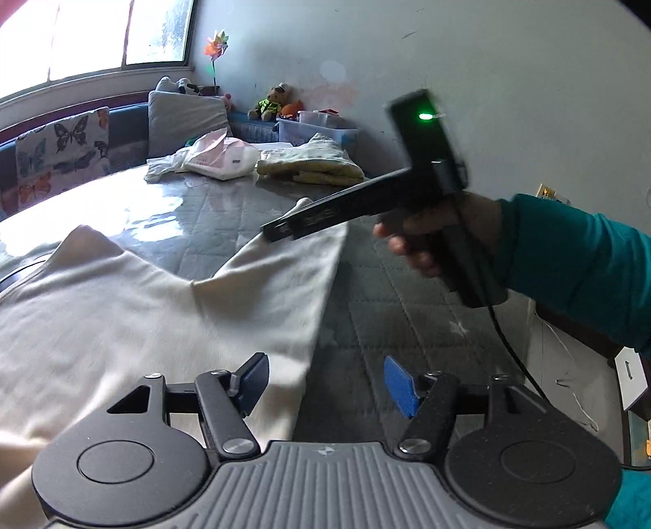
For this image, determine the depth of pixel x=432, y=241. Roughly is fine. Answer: Approximately 23 cm
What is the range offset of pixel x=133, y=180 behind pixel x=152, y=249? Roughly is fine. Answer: Approximately 15 cm
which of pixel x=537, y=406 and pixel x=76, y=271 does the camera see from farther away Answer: Pixel x=76, y=271
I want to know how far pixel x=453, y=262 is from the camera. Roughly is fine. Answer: Approximately 23 cm
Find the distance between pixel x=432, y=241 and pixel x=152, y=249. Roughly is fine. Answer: Approximately 28 cm
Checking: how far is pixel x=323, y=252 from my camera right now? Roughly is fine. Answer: Approximately 31 cm
